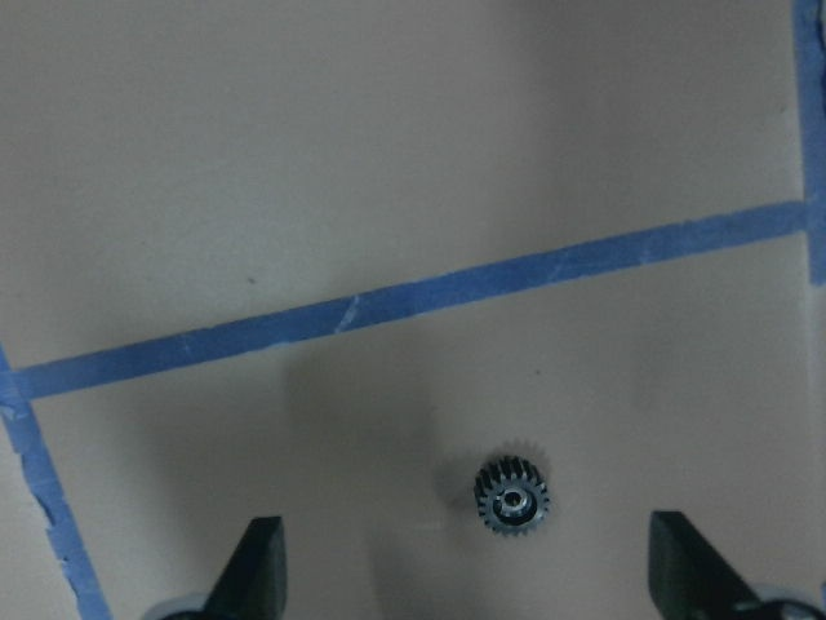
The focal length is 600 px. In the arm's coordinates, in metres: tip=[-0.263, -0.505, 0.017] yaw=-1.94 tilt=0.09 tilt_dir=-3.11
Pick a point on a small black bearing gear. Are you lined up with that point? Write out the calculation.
Small black bearing gear: pixel (511, 490)
Where the gripper would land: (453, 479)
Error right in the picture ≈ 0.017 m
Error up in the picture ≈ -0.001 m
Picture right, in the arm's axes = (cos(yaw), sin(yaw)) = (cos(-1.94), sin(-1.94)) = (-0.361, -0.933)
Picture up, in the arm's axes = (-sin(yaw), cos(yaw)) = (0.933, -0.361)
Move = error right × picture right + error up × picture up = 0.017 × (-0.361, -0.933) + (-0.001) × (0.933, -0.361) = (-0.007, -0.016) m
Goal = tip + move = (-0.263, -0.505) + (-0.007, -0.016) = (-0.270, -0.521) m
Length of the move = √((-0.007)² + (-0.016)²) = 0.017 m
Lined up (within 0.02 m)? 0.017 < 0.02, so yes
